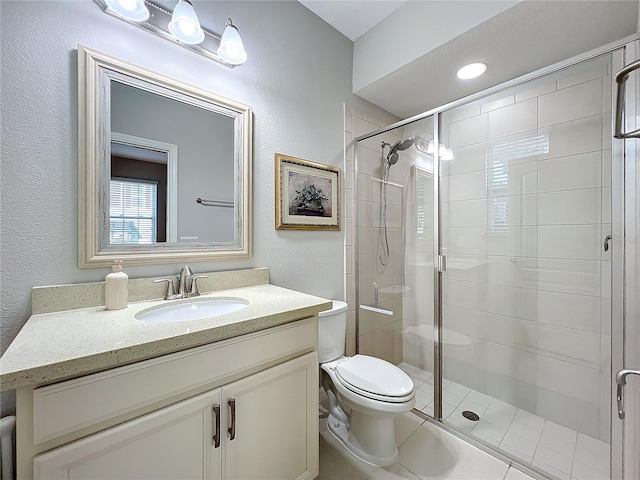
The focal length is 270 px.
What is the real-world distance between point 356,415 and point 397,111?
228 cm

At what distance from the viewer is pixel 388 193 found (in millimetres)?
2080

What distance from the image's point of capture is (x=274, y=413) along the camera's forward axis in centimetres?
103

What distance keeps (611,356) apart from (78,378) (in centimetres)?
201

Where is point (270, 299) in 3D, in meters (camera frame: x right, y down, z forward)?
(-0.22, 0.26, 1.21)

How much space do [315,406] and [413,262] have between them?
121cm

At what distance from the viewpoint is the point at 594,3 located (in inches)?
48.1

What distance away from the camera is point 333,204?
1.94 metres

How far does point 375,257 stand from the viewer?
2.12 m

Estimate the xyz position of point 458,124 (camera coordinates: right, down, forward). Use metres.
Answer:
(0.89, -0.74, 1.75)

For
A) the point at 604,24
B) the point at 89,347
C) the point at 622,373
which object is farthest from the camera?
the point at 604,24

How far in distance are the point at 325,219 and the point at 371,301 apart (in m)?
0.75

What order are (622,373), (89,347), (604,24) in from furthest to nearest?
(604,24), (622,373), (89,347)

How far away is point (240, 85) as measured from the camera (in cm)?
148

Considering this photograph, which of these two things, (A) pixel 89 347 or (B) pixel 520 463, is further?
(B) pixel 520 463

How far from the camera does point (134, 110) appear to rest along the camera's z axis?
1188mm

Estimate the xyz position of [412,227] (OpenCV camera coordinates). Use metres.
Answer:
(0.67, -0.09, 1.98)

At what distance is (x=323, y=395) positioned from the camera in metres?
1.91

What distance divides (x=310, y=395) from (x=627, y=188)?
1.55 meters

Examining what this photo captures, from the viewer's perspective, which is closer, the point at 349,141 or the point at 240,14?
the point at 240,14

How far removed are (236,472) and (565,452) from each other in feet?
5.44

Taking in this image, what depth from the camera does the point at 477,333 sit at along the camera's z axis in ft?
6.09

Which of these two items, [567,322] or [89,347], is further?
[567,322]
